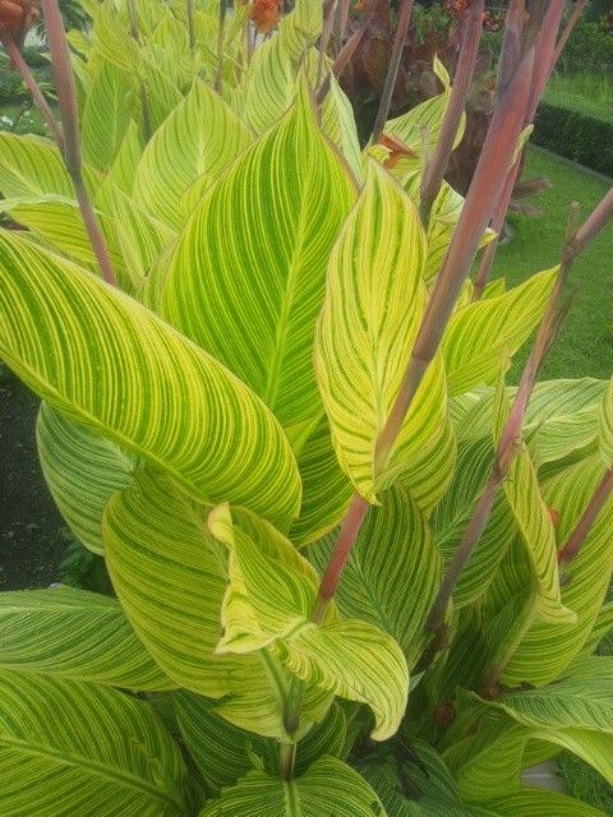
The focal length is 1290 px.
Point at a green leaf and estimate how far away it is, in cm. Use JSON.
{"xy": [264, 264], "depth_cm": 127.8}
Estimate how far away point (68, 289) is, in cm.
107.5
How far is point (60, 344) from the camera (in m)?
1.098
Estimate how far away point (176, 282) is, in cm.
127.1
